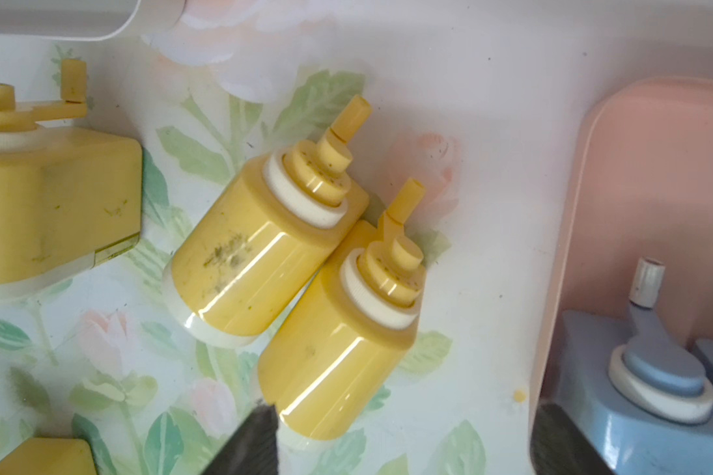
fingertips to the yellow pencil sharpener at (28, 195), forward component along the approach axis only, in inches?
3.9 in
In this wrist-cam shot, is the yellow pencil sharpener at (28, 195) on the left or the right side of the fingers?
left
